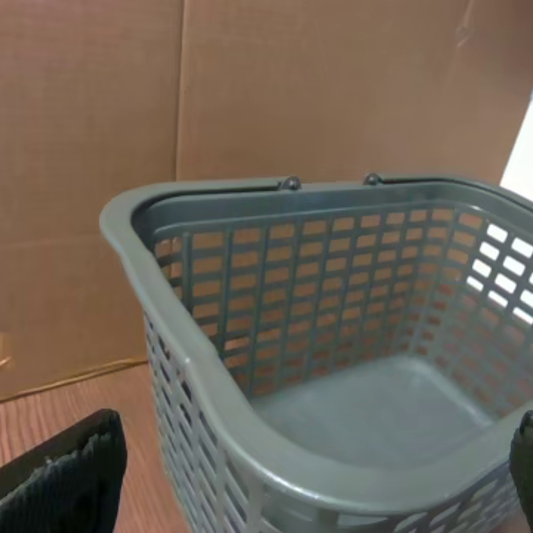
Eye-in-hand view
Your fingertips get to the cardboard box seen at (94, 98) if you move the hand 191 mm left, 22 mm up and 361 mm forward.
